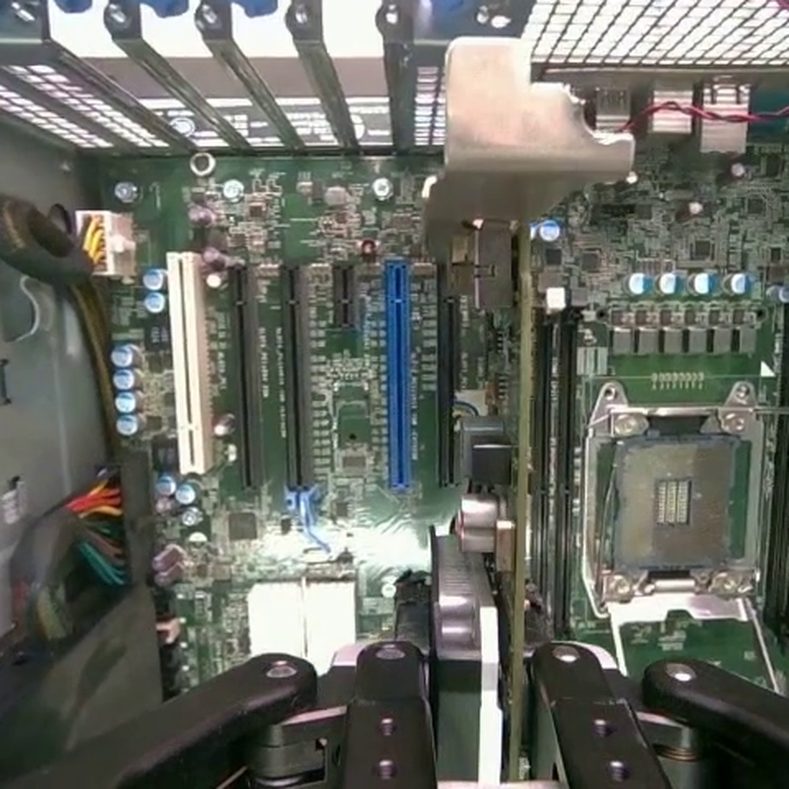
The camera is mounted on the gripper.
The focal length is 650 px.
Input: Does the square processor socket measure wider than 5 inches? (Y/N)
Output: N
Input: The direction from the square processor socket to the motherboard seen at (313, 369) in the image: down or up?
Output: up
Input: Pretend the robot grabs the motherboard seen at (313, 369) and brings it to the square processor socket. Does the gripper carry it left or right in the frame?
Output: right
